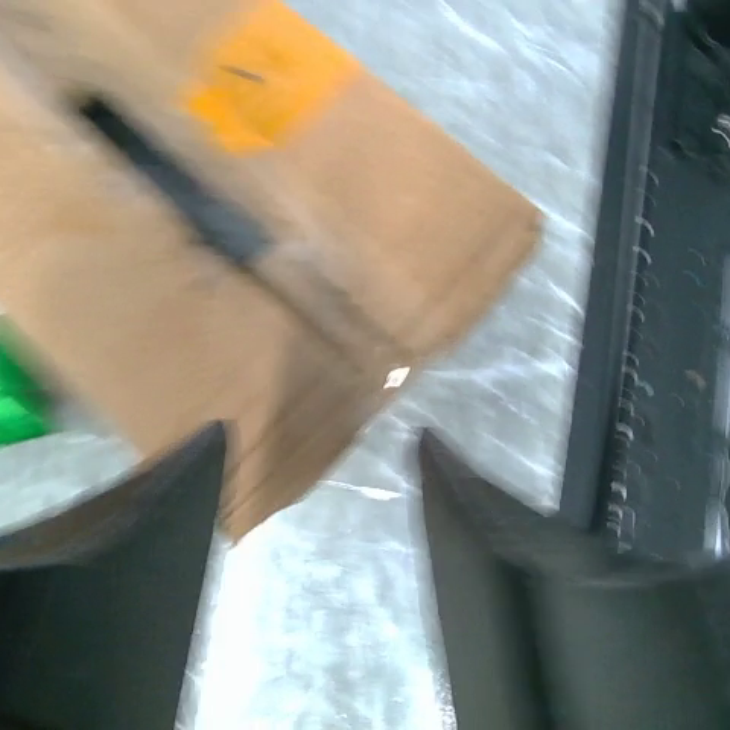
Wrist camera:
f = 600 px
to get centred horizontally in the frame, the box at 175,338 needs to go right.
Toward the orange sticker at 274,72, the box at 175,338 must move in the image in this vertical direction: up.
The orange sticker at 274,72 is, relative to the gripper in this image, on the left.
